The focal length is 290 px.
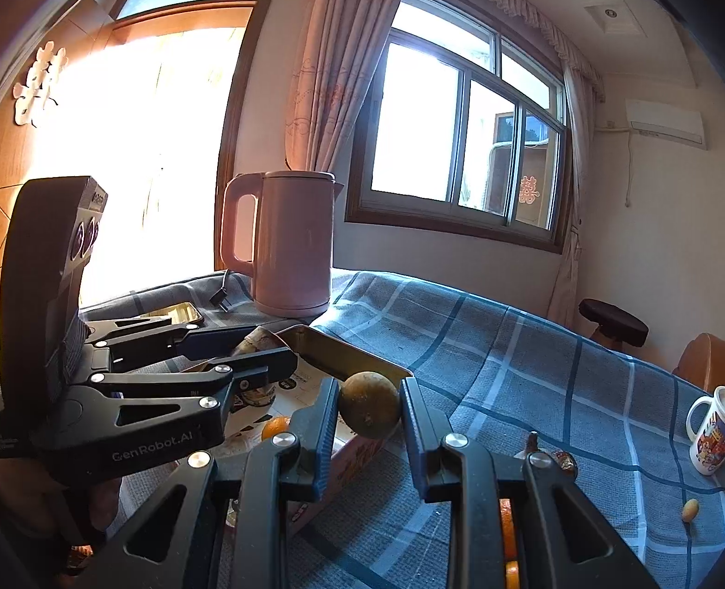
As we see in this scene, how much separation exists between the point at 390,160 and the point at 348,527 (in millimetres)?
1401

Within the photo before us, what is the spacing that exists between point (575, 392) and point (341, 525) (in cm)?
33.3

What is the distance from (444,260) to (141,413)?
1.51 m

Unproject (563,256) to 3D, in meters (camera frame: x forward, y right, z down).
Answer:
(1.895, 1.645, -0.340)

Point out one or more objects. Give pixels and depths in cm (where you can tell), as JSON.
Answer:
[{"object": "round brownish fruit", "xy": [370, 404], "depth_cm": 10.5}, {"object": "small yellow fruit", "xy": [690, 509]}, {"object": "cloth", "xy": [502, 364], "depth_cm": 34.1}]

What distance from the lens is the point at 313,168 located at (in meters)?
0.99

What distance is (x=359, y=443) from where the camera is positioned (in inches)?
6.71

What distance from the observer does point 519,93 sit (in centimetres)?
133.9

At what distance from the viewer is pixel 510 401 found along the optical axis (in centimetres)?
27.1

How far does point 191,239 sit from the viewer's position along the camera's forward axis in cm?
103.3

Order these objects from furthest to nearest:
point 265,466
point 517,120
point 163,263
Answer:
point 517,120 → point 163,263 → point 265,466

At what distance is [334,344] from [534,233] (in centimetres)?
205.9

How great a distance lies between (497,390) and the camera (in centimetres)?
29.2

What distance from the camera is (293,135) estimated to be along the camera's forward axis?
3.107 ft

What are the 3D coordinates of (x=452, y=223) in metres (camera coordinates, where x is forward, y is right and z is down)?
(1.415, 0.470, -0.381)

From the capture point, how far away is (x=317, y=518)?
0.14 meters

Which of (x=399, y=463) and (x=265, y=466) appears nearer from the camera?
(x=265, y=466)

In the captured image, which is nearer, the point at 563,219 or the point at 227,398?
the point at 227,398
